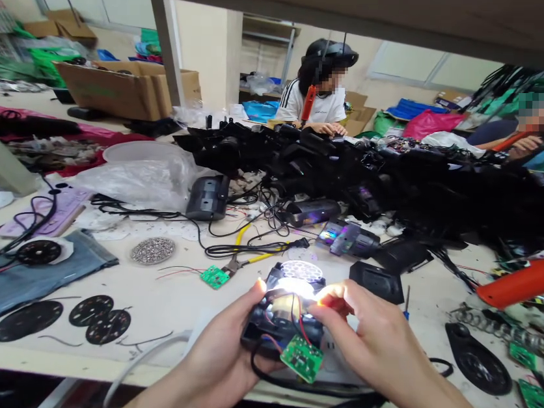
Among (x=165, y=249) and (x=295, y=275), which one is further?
(x=165, y=249)

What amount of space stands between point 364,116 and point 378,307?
3277 millimetres

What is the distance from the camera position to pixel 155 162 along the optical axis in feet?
1.148

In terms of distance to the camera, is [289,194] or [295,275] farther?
[289,194]

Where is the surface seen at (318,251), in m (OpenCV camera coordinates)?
(0.097, 0.130, 0.432)

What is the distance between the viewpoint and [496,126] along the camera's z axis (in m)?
1.480

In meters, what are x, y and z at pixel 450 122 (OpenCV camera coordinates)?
(1.887, -1.148, 2.038)

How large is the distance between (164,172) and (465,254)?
0.716 metres

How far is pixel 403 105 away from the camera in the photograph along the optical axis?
7.646 ft

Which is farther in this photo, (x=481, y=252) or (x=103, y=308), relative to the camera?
(x=481, y=252)

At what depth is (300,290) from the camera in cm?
24.1

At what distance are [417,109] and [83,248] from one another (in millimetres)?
2899

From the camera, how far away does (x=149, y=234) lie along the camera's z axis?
0.409 metres

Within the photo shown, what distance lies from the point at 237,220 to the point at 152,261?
18.2 centimetres

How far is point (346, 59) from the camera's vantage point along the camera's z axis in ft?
2.743

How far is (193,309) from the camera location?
315 millimetres

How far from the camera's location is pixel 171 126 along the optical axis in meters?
0.820

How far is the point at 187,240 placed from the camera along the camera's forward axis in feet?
1.344

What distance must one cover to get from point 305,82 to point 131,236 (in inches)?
43.94

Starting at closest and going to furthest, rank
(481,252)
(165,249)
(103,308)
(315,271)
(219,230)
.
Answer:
(315,271)
(103,308)
(165,249)
(219,230)
(481,252)

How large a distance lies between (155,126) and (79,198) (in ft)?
1.733

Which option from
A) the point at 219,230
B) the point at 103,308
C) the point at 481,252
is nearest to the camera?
the point at 103,308

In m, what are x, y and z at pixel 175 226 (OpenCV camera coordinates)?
(-0.196, 0.059, 0.434)
